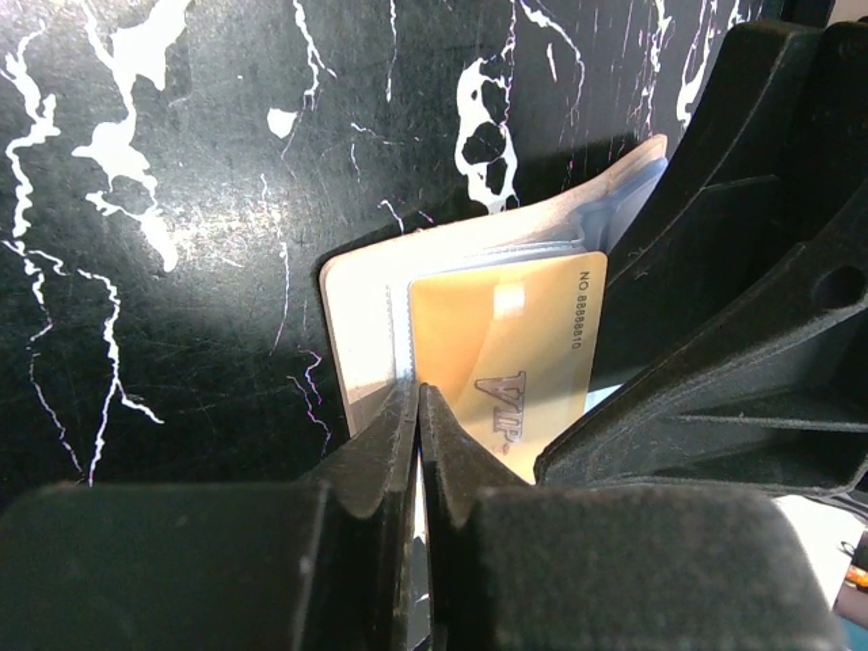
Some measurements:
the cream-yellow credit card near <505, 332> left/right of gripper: right
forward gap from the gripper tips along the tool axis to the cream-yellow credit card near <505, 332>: 1.1 cm
